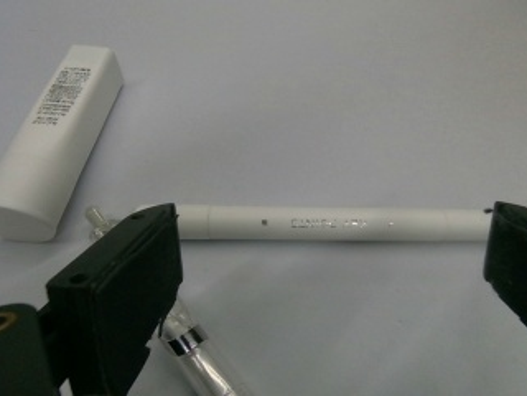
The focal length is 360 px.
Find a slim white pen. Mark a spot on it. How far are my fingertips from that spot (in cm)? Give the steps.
Where the fingertips would meet: pixel (325, 222), depth ≈ 11.4 cm
Slim white pen: pixel (333, 223), depth ≈ 13.7 cm
Ahead = object depth − fingertip depth = 13.7 − 11.4 = 2.3 cm
Right of the fingertips ≈ 0.5 cm
Down from the fingertips ≈ 0.2 cm
Total distance = √(ahead² + right² + down²) = √(2.3² + 0.5² + 0.2²) = 2.4 cm
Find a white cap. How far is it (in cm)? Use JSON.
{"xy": [45, 144], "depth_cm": 12.7}
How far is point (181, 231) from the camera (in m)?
0.132
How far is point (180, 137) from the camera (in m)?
0.162
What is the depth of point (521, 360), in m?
0.123
